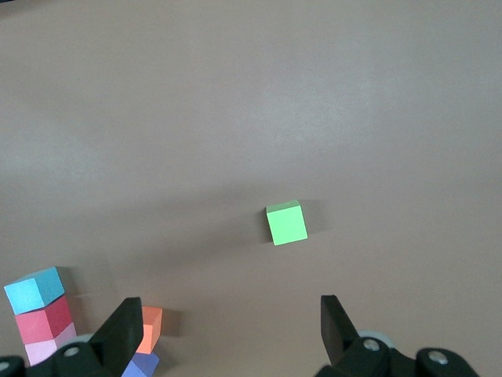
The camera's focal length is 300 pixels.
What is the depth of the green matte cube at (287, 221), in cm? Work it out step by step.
True span ≈ 5.9 cm
Opposite edges: (270, 226), (303, 218)
Span in the image = √((303 - 270)² + (226 - 218)²) = 34 px
Distance from the camera = focal length · true span / span in the image = 300 · 5.9 / 34 = 52.1 cm
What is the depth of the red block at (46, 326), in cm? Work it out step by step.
True span ≈ 6.1 cm
Opposite edges: (39, 309), (52, 338)
Span in the image = √((52 - 39)² + (338 - 309)²) = 32 px
Distance from the camera = focal length · true span / span in the image = 300 · 6.1 / 32 = 57.2 cm
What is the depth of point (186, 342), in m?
0.628
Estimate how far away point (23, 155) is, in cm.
58.7
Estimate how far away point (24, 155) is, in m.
0.587
